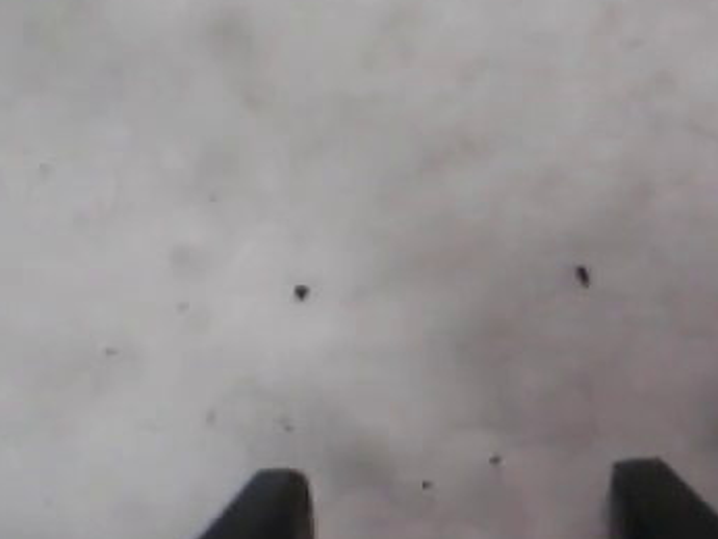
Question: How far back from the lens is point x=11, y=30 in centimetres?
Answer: 12.9

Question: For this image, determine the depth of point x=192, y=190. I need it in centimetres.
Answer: 13.5

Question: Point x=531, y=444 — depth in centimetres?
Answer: 14.6

